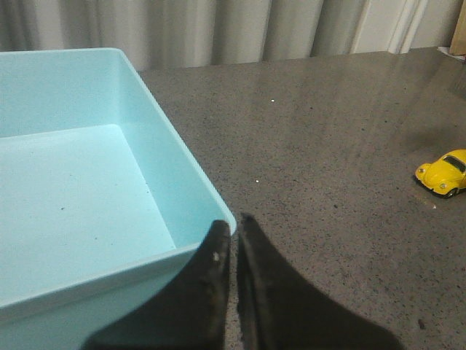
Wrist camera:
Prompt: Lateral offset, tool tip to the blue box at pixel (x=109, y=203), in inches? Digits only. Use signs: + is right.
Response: -4.6

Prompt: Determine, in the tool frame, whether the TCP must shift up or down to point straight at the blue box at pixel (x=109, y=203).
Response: down

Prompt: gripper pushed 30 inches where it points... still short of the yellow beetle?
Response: no

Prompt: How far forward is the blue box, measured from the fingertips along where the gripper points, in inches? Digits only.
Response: 8.6

